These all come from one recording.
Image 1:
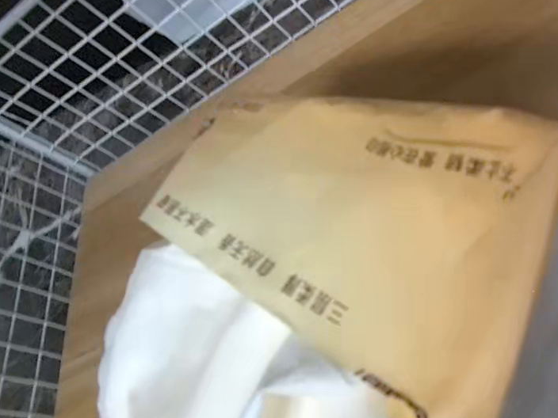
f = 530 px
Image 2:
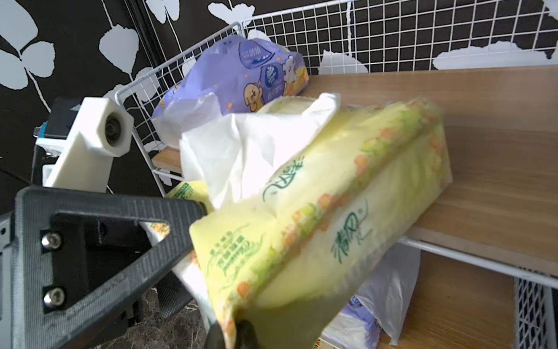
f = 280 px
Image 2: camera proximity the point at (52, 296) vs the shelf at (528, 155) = point at (52, 296)
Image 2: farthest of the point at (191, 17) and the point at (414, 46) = point at (191, 17)
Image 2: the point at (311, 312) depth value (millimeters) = 103
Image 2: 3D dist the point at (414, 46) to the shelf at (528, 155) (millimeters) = 250
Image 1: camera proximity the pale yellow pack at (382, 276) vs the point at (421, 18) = pale yellow pack at (382, 276)
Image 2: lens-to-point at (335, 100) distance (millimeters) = 133
